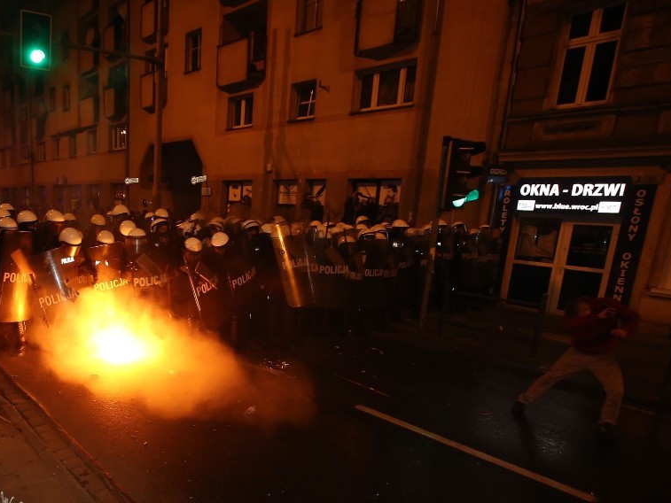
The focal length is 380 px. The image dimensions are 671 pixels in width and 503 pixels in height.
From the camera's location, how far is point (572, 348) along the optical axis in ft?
13.3

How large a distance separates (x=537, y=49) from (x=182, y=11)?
15996 millimetres

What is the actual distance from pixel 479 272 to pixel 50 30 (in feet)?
33.1

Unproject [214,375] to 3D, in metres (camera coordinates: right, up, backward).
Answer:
(-1.46, -1.50, -4.69)

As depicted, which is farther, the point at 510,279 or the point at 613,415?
the point at 510,279

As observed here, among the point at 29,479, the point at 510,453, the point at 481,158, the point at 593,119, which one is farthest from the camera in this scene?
the point at 481,158

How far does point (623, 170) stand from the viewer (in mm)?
7854

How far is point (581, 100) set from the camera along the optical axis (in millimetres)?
8570

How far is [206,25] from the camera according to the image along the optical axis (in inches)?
655

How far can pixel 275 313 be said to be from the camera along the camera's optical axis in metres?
6.05

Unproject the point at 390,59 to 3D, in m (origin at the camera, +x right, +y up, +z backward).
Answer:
(1.65, 5.72, -11.37)

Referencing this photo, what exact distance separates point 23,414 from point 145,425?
115 cm

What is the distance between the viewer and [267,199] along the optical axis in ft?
49.2

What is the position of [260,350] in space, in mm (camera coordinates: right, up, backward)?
(-1112, -1463, -5692)

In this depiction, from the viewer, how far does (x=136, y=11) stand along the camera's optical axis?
65.2 ft

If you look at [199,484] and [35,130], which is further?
[35,130]

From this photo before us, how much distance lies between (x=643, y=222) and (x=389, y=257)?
550cm

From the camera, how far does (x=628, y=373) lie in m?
5.56

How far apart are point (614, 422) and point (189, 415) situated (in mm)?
4318

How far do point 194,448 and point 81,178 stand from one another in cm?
2746

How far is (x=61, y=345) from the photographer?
199 inches

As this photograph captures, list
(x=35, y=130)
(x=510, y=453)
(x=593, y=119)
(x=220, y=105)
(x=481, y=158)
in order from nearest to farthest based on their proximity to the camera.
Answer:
(x=510, y=453) → (x=593, y=119) → (x=481, y=158) → (x=220, y=105) → (x=35, y=130)

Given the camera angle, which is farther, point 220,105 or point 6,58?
point 6,58
